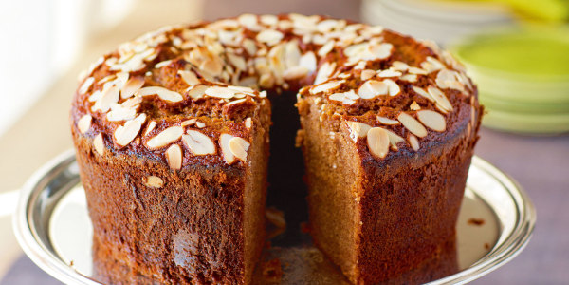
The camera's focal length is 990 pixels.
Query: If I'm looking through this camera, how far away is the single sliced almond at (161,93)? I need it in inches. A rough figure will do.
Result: 18
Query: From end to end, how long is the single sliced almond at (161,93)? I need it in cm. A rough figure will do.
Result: 2
